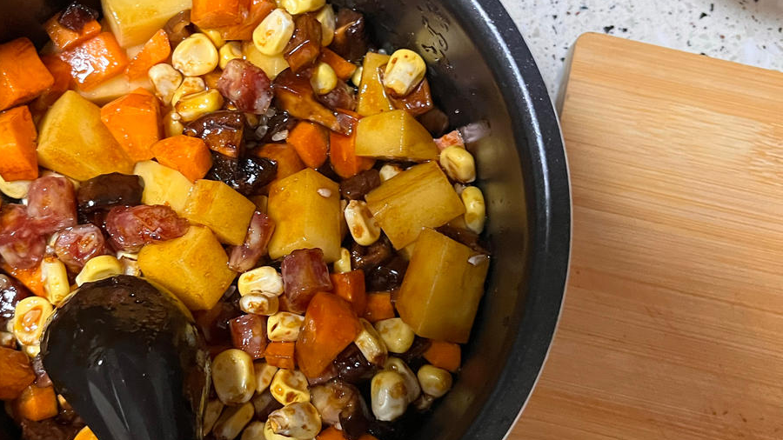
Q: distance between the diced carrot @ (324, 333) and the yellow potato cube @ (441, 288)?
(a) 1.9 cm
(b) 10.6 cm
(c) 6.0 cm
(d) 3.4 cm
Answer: d
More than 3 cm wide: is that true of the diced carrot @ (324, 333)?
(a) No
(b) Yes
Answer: a
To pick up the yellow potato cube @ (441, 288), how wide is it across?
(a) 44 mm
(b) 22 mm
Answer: b
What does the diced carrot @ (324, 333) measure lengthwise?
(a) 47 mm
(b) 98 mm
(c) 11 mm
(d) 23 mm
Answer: d
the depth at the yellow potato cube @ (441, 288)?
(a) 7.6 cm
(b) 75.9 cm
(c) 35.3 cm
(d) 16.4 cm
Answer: c
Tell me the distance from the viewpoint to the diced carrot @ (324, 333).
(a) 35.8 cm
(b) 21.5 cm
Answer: a
